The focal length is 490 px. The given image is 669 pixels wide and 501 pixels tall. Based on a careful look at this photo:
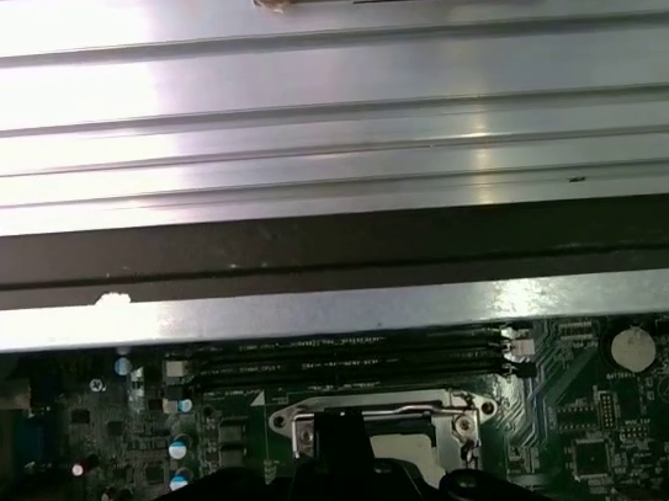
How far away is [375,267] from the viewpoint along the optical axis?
3.00 inches

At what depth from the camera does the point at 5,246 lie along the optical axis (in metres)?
0.074

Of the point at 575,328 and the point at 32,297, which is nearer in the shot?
the point at 32,297

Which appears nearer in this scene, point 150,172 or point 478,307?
point 478,307

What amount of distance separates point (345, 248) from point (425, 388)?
163 millimetres

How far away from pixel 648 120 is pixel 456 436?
0.195m

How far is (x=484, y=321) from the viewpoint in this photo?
0.077 meters

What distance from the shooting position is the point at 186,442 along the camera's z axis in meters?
0.213

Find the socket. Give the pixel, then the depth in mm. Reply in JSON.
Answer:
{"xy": [383, 426], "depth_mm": 216}

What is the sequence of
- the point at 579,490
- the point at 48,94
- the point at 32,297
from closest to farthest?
the point at 32,297 → the point at 579,490 → the point at 48,94

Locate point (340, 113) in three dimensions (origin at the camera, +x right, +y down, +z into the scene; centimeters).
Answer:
(0.3, -7.2, 25.6)

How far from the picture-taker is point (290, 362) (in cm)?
22.0

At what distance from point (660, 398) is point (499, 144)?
142mm

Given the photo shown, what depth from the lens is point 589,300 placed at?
0.077 m

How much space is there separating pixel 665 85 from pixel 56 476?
0.355m

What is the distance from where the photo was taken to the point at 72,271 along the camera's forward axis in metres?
0.074

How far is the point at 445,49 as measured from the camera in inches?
10.13

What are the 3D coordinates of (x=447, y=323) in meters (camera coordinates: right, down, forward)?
(0.017, 0.011, 0.076)
